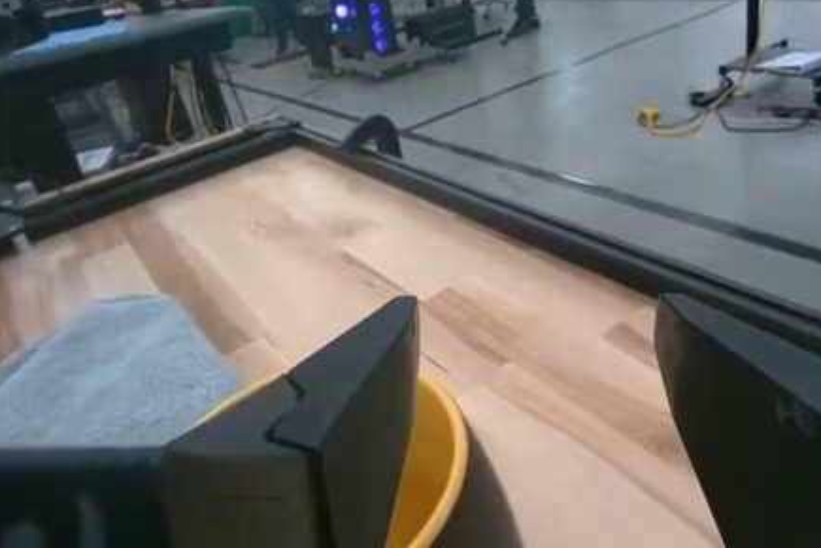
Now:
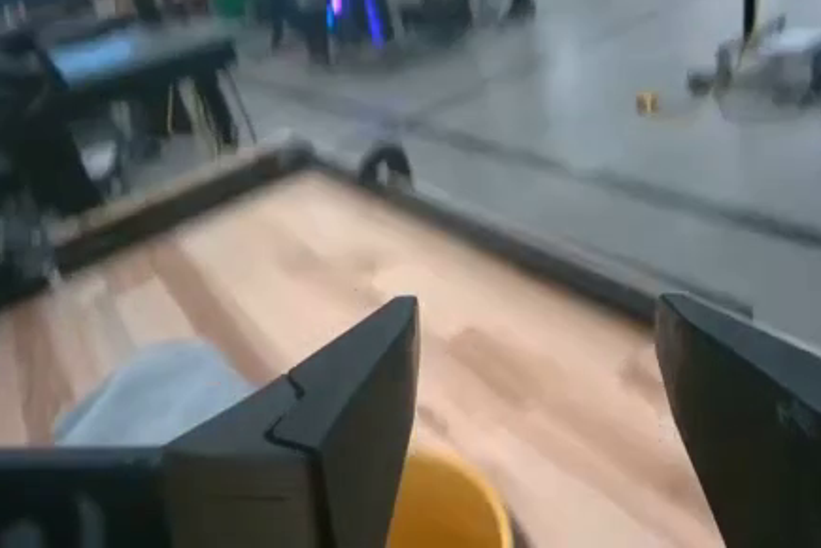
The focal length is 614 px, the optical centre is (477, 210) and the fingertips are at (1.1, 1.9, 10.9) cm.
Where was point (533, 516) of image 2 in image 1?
[509, 472]
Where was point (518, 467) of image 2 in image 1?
[494, 422]
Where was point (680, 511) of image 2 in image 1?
[667, 469]
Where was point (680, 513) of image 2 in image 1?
[666, 470]
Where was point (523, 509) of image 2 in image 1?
[500, 464]
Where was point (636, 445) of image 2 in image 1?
[622, 401]
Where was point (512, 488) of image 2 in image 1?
[488, 442]
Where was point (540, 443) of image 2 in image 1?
[519, 399]
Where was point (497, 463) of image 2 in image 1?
[472, 418]
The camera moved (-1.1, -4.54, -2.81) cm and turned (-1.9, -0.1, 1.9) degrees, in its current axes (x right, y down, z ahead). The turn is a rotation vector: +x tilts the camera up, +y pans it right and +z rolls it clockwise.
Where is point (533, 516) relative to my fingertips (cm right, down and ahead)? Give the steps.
Same point in image 1: (509, 472)
Lens distortion: small
Without the rotation = (509, 472) rotated by (1.9, 0.1, -1.9) degrees = (518, 447)
Disparity in y = 447 - 516 = -69 px
Pixels from centre = 447 - 210 = 237 px
Depth = (focal length × move down - pixels from centre × move ahead) / disparity = (614 × (-4.54) - 237 × (-2.81)) / (-69) = (-2787.56 - (-665.97)) / (-69) = -2121.59 / (-69) = 30.7 cm
Right of the camera = (x - centre x) × depth / focal length = (533 - 477) × 30.7 / 614 = 2.8 cm
Down from the camera = (y - centre y) × depth / focal length = (516 - 210) × 30.7 / 614 = 15.3 cm
From the fingertips = (right, down, depth) - fingertips = (2.8, 15.3, 30.7) - (1.1, 1.9, 10.9) = (1.7, 13.4, 19.8) cm
Between the fingers? no
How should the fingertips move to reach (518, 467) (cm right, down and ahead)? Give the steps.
Same point in image 1: (494, 422)
Lens distortion: small
Without the rotation = (494, 422) rotated by (1.9, 0.1, -1.9) degrees = (501, 399)
Disparity in y = 399 - 467 = -68 px
Pixels from centre = 399 - 210 = 189 px
Depth = (focal length × move down - pixels from centre × move ahead) / disparity = (614 × (-4.54) - 189 × (-2.81)) / (-68) = (-2787.56 - (-531.09)) / (-68) = -2256.47 / (-68) = 33.2 cm
Right of the camera = (x - centre x) × depth / focal length = (518 - 477) × 33.2 / 614 = 2.2 cm
Down from the camera = (y - centre y) × depth / focal length = (467 - 210) × 33.2 / 614 = 13.9 cm
From the fingertips = (right, down, depth) - fingertips = (2.2, 13.9, 33.2) - (1.1, 1.9, 10.9) = (1.1, 12.0, 22.3) cm
Between the fingers? no
